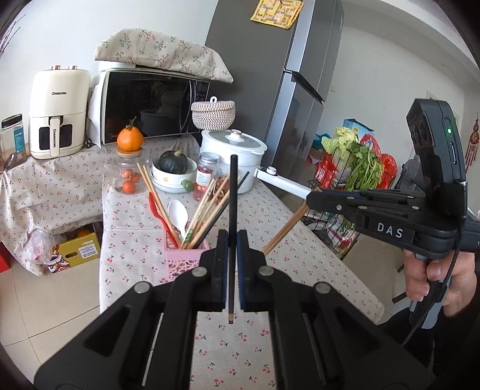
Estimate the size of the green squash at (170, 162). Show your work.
True size: about 9.7 cm
Edge pixels: (158, 162), (188, 162)
Size in the image = 188 - 158 = 30 px
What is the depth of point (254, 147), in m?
0.605
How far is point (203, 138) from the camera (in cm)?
58.8
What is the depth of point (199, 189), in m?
0.551
